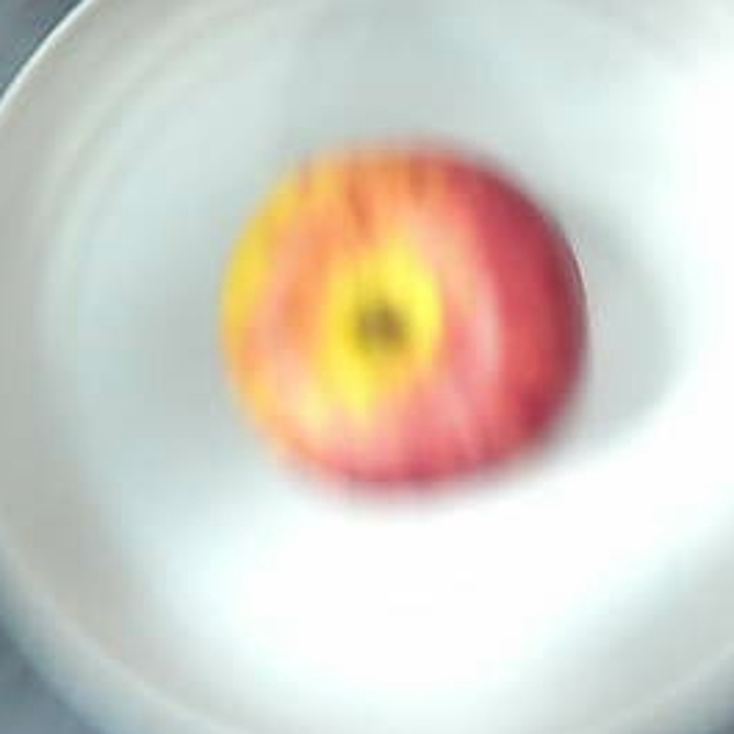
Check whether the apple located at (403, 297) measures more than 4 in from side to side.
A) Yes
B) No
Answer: B
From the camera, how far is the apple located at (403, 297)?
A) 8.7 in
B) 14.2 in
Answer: A
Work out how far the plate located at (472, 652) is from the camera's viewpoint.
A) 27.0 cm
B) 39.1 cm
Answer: A
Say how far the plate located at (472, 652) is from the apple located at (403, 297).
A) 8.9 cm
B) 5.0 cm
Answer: A
